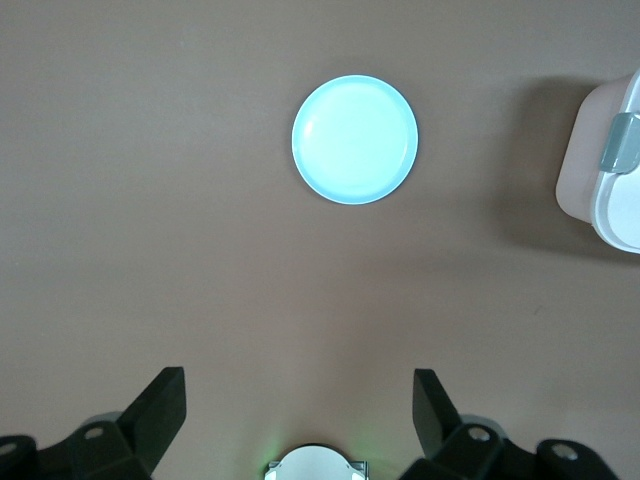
Comparing the box @ column 605, row 169 and the spot at column 57, row 448, the more distant object is the box @ column 605, row 169.
From the camera's viewpoint, the farther of the spot at column 53, row 163 and the spot at column 335, row 413 is the spot at column 335, row 413.
For the spot at column 125, row 126 versus the spot at column 320, row 444, closer to the camera is the spot at column 125, row 126.
Along the camera's viewing axis, the spot at column 379, row 117 is 22.6 inches out.
From where the picture was taken, the spot at column 611, row 35 is about 21.4 inches away.
